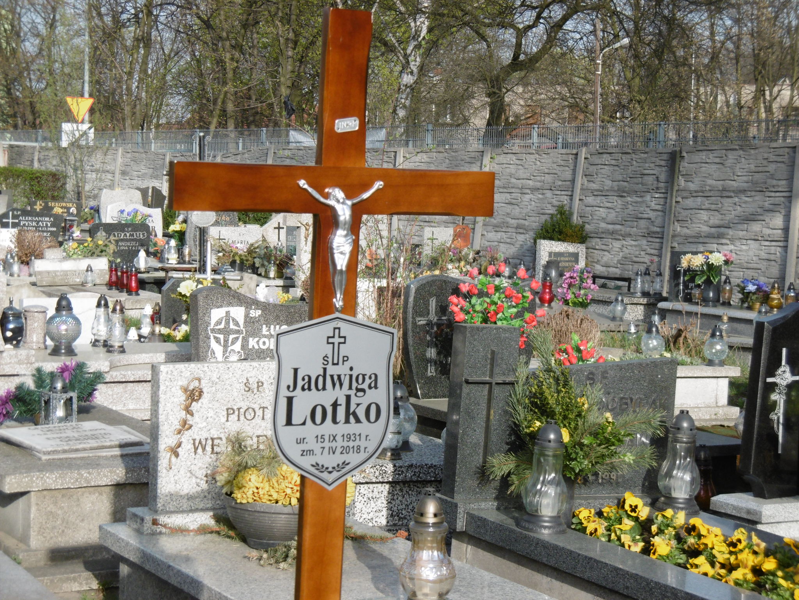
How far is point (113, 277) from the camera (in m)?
15.147
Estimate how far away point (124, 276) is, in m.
17.156
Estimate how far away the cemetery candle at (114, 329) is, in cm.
1150.0
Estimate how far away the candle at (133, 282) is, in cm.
1820.0
